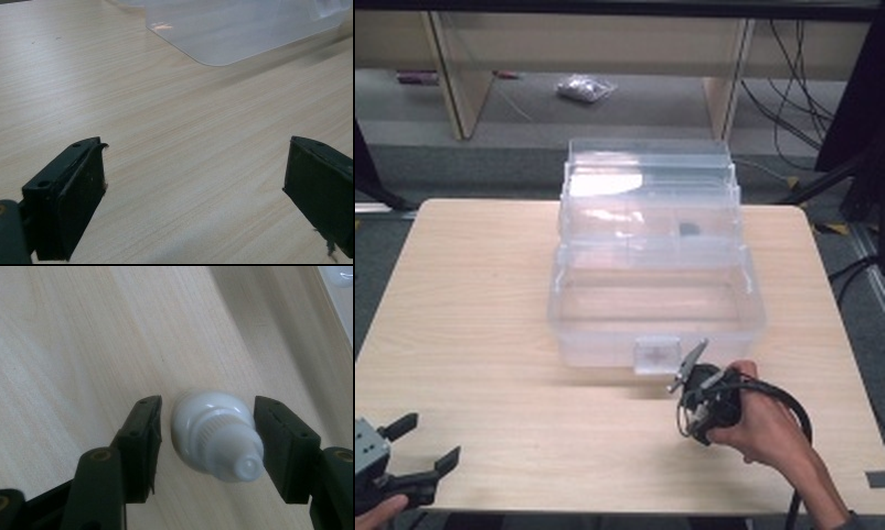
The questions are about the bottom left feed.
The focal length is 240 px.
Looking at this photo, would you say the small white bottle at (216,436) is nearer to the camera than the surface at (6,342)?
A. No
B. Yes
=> B. Yes
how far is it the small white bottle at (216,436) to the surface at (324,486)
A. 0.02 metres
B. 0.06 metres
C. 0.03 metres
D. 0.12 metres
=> C. 0.03 metres
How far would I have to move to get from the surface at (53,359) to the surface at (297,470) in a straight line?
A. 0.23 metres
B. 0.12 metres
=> B. 0.12 metres
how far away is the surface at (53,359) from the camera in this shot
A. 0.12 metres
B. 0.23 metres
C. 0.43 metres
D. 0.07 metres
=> A. 0.12 metres
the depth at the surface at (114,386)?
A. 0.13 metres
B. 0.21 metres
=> A. 0.13 metres
